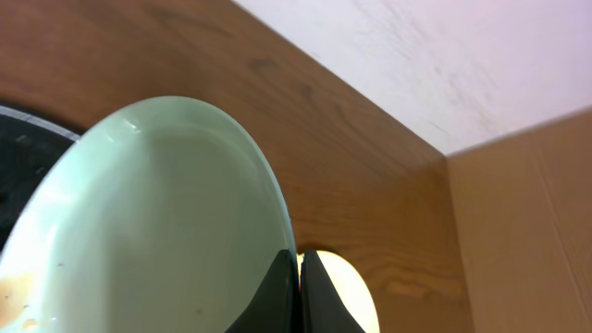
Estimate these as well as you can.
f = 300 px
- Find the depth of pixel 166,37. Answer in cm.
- 34.3 cm
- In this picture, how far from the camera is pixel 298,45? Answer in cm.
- 48.9 cm
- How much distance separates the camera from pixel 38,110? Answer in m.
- 0.243 m
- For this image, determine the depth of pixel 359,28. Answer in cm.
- 45.0 cm
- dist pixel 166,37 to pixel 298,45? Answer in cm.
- 21.7 cm
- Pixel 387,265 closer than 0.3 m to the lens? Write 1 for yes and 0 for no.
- 0
